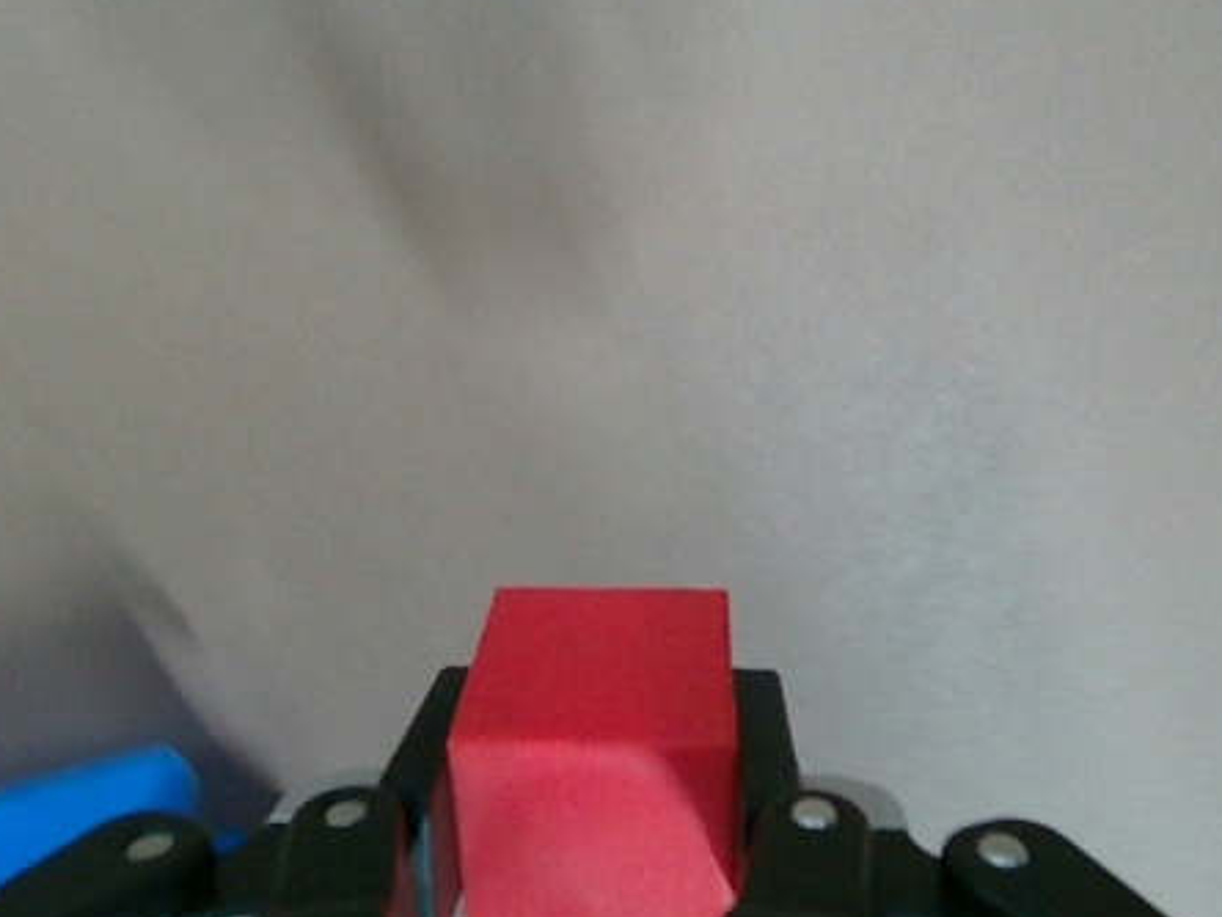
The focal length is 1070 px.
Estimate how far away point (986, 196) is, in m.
0.227
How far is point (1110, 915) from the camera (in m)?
0.099
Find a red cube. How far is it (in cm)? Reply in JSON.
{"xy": [595, 731], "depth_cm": 12.9}
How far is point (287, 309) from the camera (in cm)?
23.5
